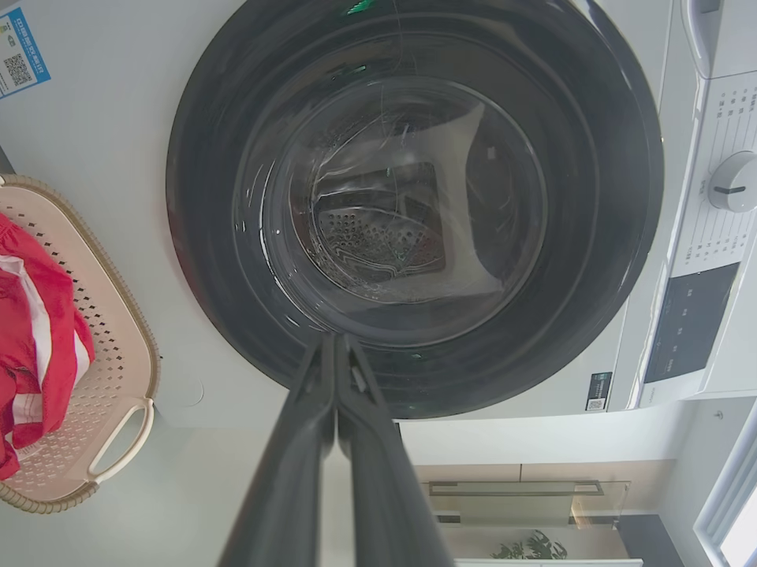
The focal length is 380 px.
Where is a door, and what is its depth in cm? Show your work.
Pixel: (611, 198)
Endpoints: (169, 209), (659, 209)
Span in pixels = 659 - 169 = 490 px
Actual span ≈ 41.4 cm
Depth = focal length × actual span / span in pixels = 380 × 41.4 / 490 = 32.1 cm
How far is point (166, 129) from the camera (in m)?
0.355
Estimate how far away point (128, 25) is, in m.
0.315
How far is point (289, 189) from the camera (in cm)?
42.0
